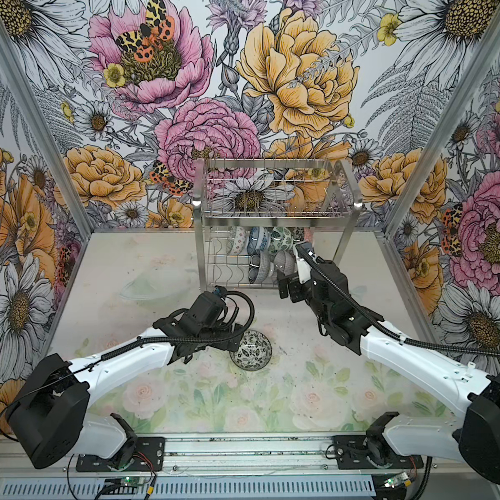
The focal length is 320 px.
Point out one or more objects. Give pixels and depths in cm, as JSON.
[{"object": "pale green geometric bowl", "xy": [237, 233], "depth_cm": 103.9}, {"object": "blue rose pattern bowl", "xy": [253, 234], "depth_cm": 114.0}, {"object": "green leaf pattern bowl", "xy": [283, 239], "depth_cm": 104.5}, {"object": "dark blue floral bowl", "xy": [253, 259], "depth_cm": 106.1}, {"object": "green circuit board", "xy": [127, 481], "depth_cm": 71.5}, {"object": "white slotted cable duct", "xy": [6, 489], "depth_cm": 71.0}]
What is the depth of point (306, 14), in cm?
75.4
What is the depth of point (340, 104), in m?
0.91
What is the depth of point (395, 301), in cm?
104.9
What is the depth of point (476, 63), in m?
0.81
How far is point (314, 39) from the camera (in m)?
0.80
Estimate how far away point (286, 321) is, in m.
0.99
